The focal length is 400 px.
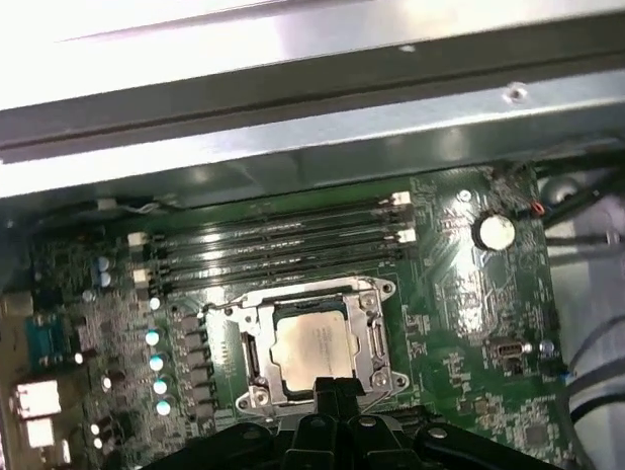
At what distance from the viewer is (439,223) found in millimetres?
237

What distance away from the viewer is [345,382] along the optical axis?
0.151 meters

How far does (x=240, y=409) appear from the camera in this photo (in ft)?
0.777

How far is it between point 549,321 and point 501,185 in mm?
84

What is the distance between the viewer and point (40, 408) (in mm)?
210

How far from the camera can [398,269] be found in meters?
0.236

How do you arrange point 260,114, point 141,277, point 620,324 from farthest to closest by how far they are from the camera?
point 620,324 → point 141,277 → point 260,114

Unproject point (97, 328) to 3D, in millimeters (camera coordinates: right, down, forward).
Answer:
(-130, 57, 240)

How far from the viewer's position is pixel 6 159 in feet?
0.288

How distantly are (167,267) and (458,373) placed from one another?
18.3cm

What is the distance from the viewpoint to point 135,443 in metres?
0.238

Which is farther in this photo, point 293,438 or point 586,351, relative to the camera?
point 586,351

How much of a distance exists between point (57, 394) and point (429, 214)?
0.229m

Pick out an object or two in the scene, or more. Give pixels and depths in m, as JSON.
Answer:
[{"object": "socket", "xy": [313, 342], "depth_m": 0.229}, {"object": "motherboard", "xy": [455, 296], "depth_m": 0.236}]

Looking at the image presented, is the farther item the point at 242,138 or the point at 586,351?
the point at 586,351

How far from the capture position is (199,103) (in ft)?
0.283

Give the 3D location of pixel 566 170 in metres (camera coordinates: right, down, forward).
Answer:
(0.160, -0.040, 0.250)

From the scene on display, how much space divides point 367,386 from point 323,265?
0.074 metres
